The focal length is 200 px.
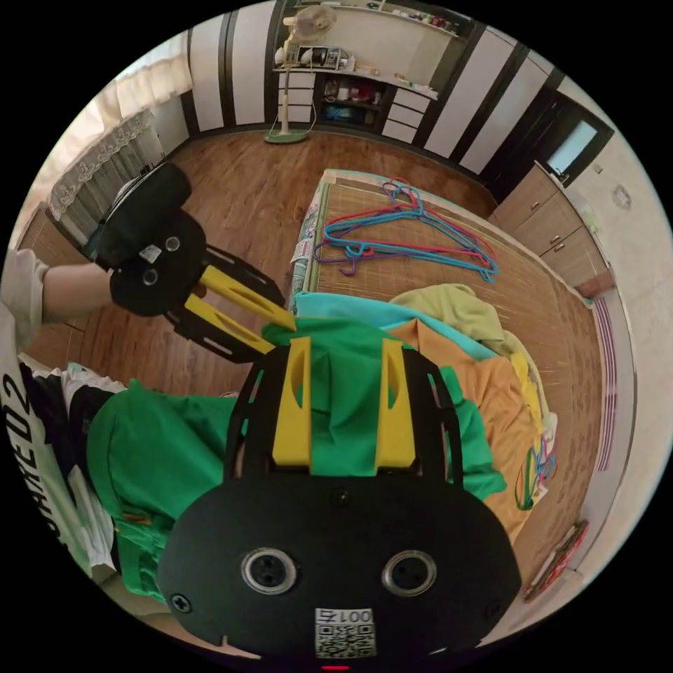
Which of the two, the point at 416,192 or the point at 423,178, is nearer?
the point at 416,192

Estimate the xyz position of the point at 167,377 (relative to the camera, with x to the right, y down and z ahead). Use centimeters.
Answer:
(-91.2, 19.5, 79.2)

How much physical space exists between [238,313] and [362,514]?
103.6cm

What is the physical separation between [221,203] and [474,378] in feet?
5.702

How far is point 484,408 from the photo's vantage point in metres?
0.265

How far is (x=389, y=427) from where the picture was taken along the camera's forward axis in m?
0.067

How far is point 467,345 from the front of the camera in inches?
12.84

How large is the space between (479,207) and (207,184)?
292.2 cm

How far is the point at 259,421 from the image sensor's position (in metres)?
0.069

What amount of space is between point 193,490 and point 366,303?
379 mm

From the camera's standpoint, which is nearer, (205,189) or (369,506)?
(369,506)

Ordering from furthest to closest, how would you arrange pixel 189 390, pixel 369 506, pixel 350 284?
pixel 189 390 > pixel 350 284 > pixel 369 506

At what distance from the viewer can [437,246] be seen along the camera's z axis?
0.442 m

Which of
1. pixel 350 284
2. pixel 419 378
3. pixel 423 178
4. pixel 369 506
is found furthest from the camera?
pixel 423 178

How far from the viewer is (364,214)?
0.411 meters

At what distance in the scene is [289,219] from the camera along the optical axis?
1.118m

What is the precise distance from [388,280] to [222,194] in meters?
1.599

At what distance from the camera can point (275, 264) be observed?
1.032 m

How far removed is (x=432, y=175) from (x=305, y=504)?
9.162ft

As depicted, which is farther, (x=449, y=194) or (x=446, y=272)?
(x=449, y=194)

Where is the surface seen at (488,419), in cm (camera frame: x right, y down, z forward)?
(25.7, 13.6, 26.5)

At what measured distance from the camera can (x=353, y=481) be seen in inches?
1.85

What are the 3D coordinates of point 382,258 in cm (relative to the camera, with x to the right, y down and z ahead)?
(9.3, -17.9, 40.0)
